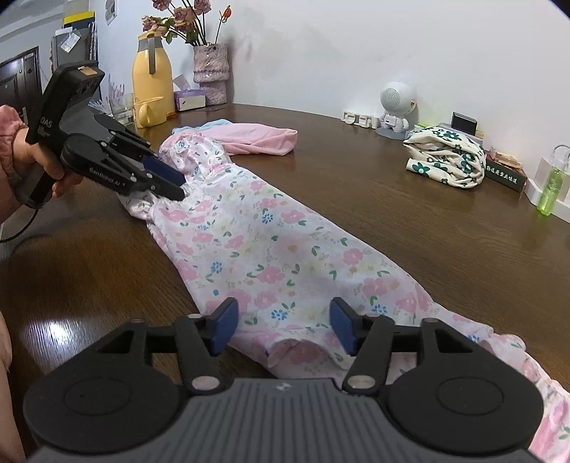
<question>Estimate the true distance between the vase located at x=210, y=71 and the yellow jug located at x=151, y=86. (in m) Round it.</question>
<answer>0.23</answer>
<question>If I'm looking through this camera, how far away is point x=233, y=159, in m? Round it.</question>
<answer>0.39</answer>
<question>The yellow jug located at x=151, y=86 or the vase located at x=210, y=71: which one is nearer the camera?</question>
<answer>yellow jug</answer>
